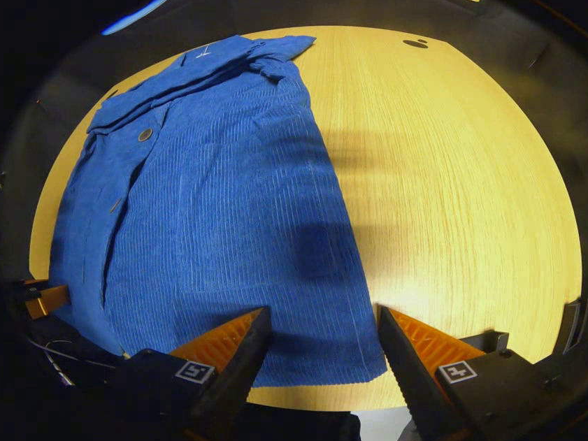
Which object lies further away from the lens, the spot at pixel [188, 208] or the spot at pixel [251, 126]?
the spot at pixel [251, 126]
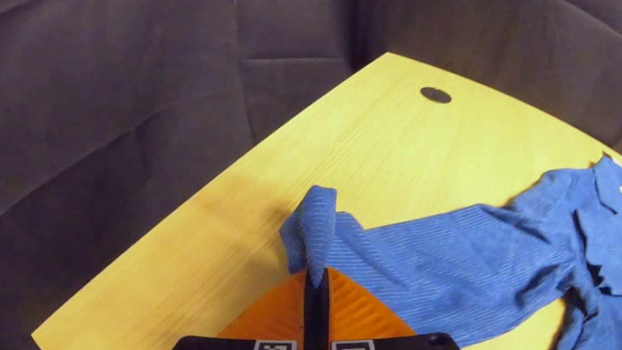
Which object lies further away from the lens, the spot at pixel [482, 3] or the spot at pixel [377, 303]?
the spot at pixel [482, 3]
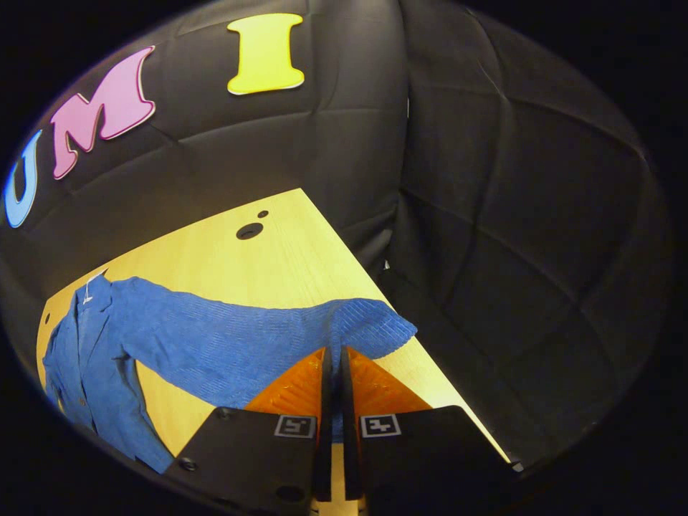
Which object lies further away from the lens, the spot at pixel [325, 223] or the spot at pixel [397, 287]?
the spot at pixel [397, 287]
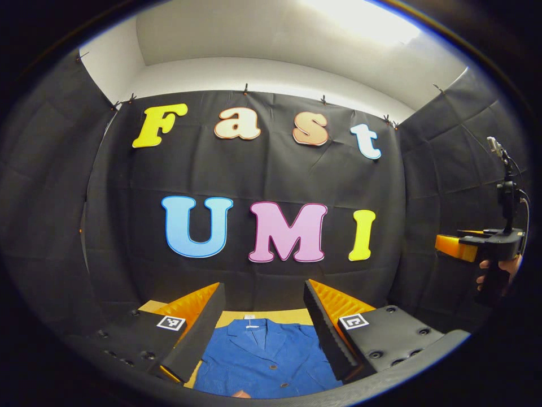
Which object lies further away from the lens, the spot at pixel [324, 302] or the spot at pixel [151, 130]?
the spot at pixel [151, 130]
